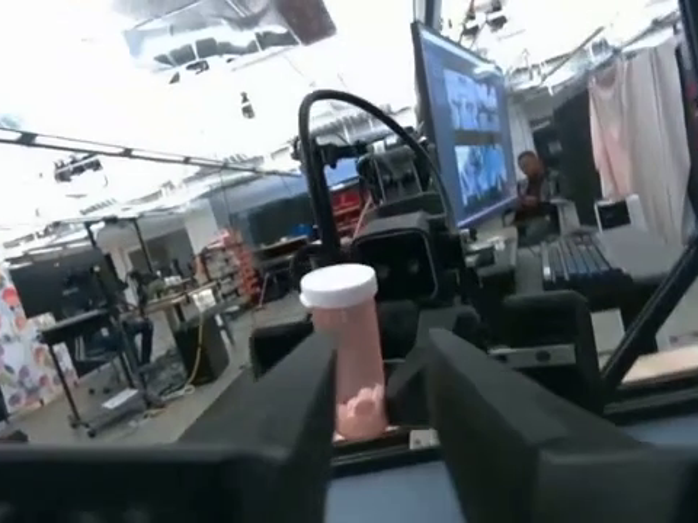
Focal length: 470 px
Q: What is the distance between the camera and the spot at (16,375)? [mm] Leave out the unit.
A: 4272
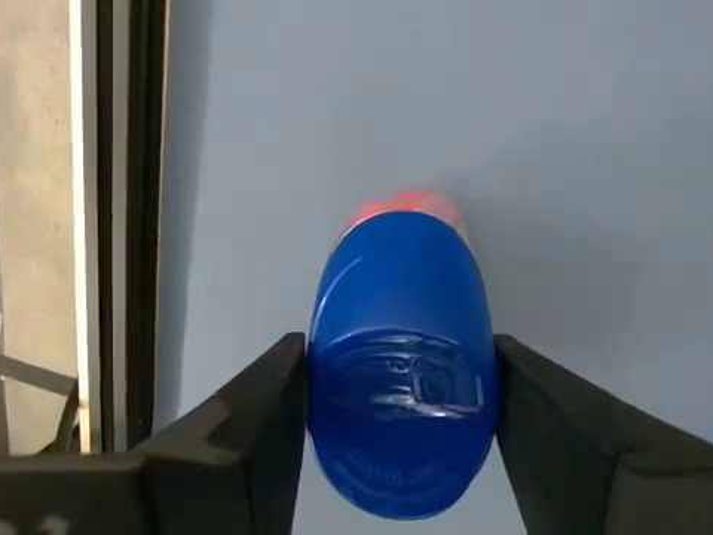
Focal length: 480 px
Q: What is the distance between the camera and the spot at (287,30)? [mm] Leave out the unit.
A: 164
